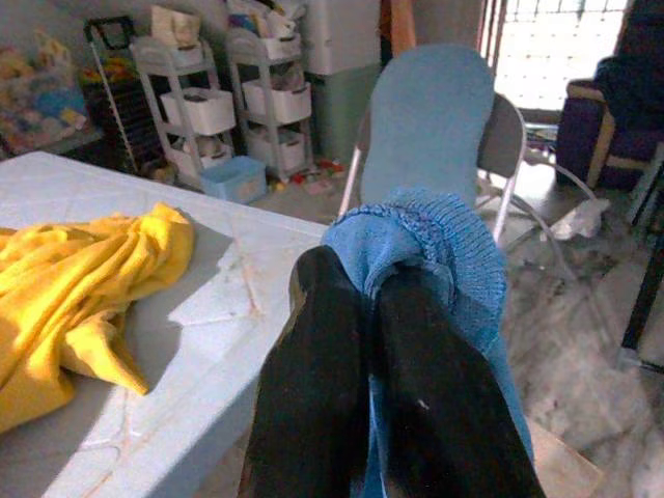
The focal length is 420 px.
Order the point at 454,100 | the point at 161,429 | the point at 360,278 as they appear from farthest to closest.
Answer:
the point at 454,100 > the point at 161,429 > the point at 360,278

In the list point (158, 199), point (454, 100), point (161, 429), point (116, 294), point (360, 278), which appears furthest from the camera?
point (454, 100)

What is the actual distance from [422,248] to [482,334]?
0.026 metres

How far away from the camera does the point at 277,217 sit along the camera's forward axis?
539 millimetres

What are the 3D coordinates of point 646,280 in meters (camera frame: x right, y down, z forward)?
(0.785, 0.082, 1.053)

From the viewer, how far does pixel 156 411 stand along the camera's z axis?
0.313 metres

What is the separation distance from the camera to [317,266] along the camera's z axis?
0.085 meters

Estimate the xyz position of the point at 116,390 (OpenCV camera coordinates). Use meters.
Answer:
(-0.172, 0.112, 0.330)

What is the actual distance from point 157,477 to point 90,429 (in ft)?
0.234

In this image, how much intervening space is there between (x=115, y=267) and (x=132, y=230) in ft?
0.208

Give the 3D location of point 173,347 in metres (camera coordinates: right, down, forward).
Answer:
(-0.140, 0.086, 0.366)

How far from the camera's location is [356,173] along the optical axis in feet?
3.448

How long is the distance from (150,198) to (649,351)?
133.5cm

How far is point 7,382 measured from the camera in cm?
30.2

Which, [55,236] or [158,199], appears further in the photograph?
[158,199]

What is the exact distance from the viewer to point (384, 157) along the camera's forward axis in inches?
38.54

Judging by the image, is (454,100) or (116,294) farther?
(454,100)

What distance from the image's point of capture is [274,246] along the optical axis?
0.484m

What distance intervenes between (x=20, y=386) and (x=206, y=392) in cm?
13.0

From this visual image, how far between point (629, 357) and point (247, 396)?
1156 mm

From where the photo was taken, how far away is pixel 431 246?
90 mm

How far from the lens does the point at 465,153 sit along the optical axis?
0.900m

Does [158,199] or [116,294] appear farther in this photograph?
[158,199]
